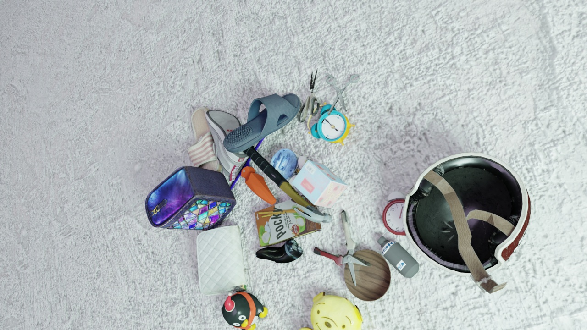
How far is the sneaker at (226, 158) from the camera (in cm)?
131.3
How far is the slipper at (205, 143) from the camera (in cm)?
138.5
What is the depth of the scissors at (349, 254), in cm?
104.2
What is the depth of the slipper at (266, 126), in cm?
116.7
